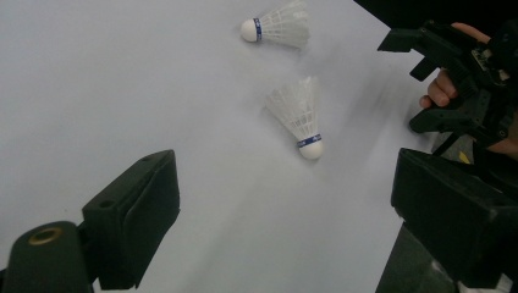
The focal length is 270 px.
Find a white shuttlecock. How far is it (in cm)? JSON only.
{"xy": [279, 27], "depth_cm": 31.7}
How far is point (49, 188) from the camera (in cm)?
20.7
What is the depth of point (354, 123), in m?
0.332
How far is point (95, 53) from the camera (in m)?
0.267
